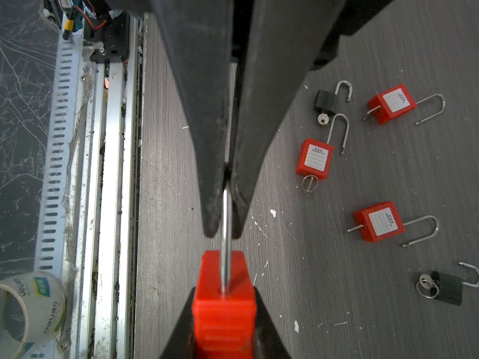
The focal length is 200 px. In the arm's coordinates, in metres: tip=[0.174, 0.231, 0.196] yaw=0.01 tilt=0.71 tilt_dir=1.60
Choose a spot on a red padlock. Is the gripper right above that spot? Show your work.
Red padlock: at (224, 310)
Spot straight below the gripper: (221, 295)
Gap right in the image ≈ 0.001 m
Gap up in the image ≈ 0.004 m
Image right, in the arm's axes = (cos(yaw), sin(yaw)) = (cos(0.01), sin(0.01)) = (1.000, 0.010)
Image up, in the arm's axes = (-sin(yaw), cos(yaw)) = (-0.010, 1.000)
Move = gap right × image right + gap up × image up = 0.001 × (1.000, 0.010) + 0.004 × (-0.010, 1.000) = (0.001, 0.004) m
Goal = tip + move = (0.174, 0.231) + (0.001, 0.004) = (0.175, 0.235) m
Distance to move = √(0.001² + 0.004²) = 0.004 m
Lined up (within 0.02 m)? 0.004 < 0.02, so yes
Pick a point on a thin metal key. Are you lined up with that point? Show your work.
Thin metal key: at (226, 217)
Spot straight below the gripper: (221, 295)
Gap right in the image ≈ 0.002 m
Gap up in the image ≈ 0.031 m
Image right, in the arm's axes = (cos(yaw), sin(yaw)) = (cos(0.01), sin(0.01)) = (1.000, 0.010)
Image up, in the arm's axes = (-sin(yaw), cos(yaw)) = (-0.010, 1.000)
Move = gap right × image right + gap up × image up = 0.002 × (1.000, 0.010) + 0.031 × (-0.010, 1.000) = (0.002, 0.031) m
Goal = tip + move = (0.174, 0.231) + (0.002, 0.031) = (0.176, 0.262) m
Distance to move = √(0.002² + 0.031²) = 0.031 m
Lined up (within 0.02 m)? 0.031 ≥ 0.02, so no
